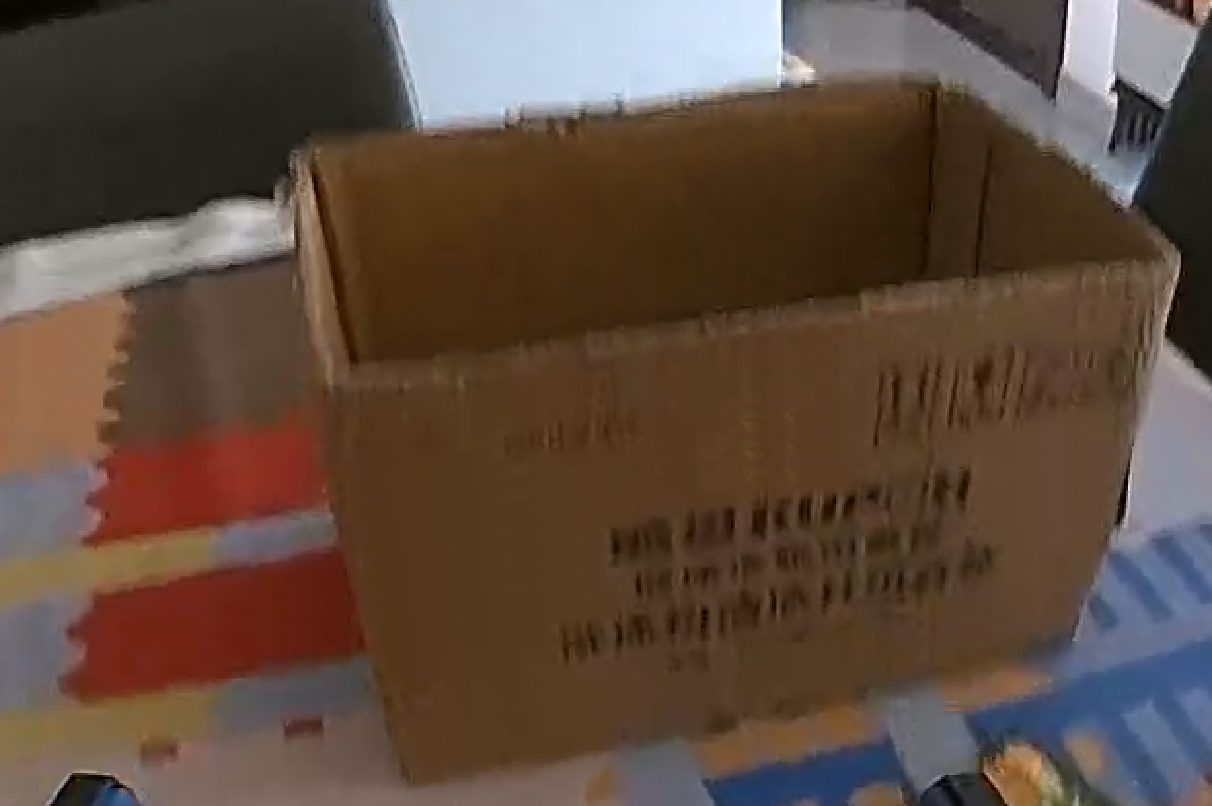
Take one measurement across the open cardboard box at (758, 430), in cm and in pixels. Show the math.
Physical span ≈ 20.5 cm
Edge pixels: (712, 93), (798, 714)
Span in the image = √((798 − 712)² + (714 − 93)²) = 627 px
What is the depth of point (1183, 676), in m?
0.355
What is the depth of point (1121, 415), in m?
0.305
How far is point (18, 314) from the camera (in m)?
0.637
